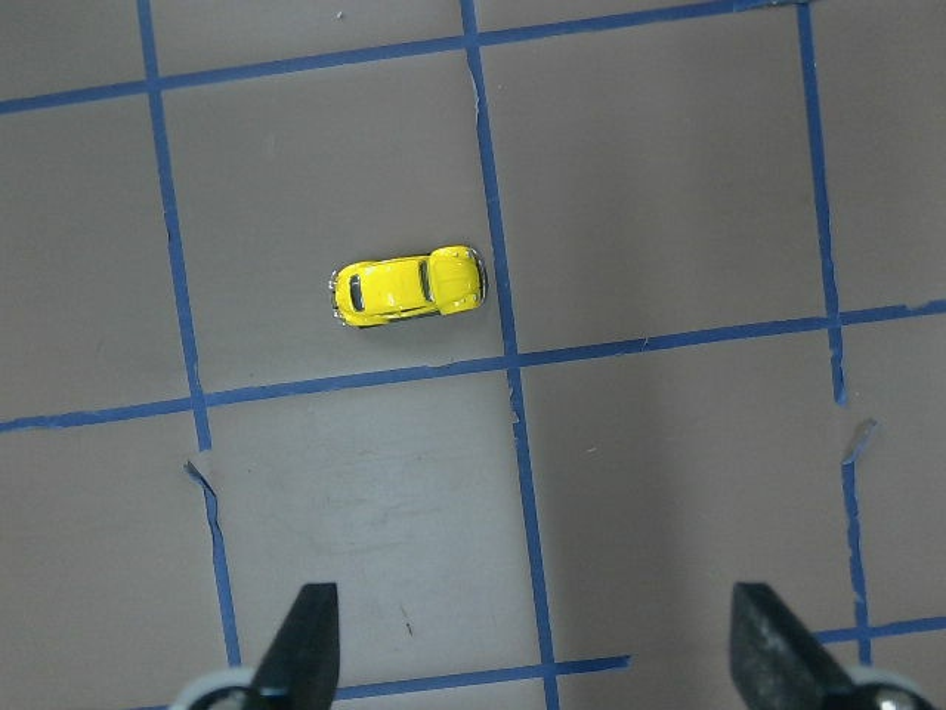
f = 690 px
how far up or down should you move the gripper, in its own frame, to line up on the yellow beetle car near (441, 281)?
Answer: up: 7.4cm
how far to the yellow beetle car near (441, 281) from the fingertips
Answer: 34.4cm
